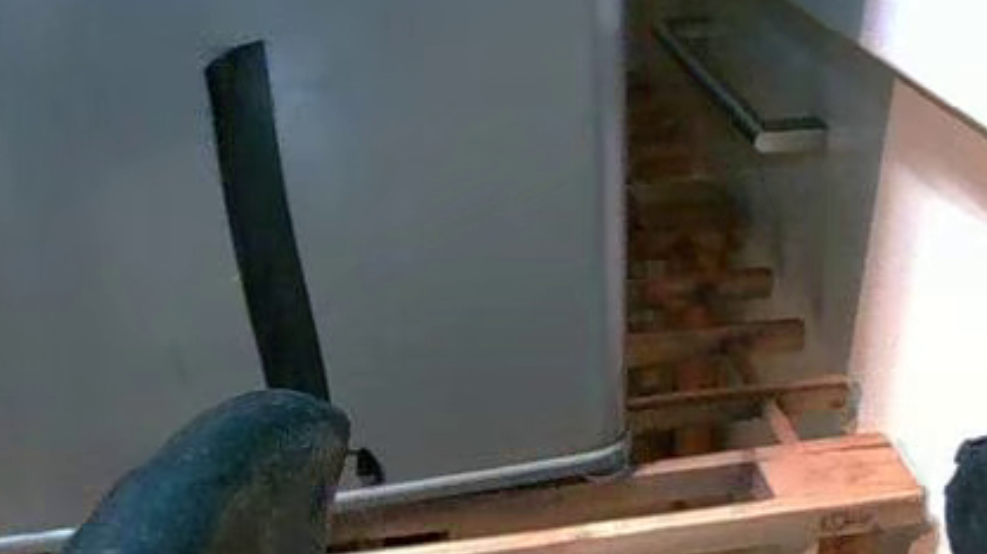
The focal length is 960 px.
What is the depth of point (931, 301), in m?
0.30
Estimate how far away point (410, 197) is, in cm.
24.5
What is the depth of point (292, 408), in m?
0.09
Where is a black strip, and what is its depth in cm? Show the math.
Position in the image: (271, 254)
Endpoints: (231, 232), (292, 221)
Span in pixels = √((292 − 231)² + (232 − 221)²) = 62 px
Real span ≈ 1.6 cm
Distance from the camera = focal length × real span ÷ span in pixels = 960 × 1.6 ÷ 62 = 24.8 cm
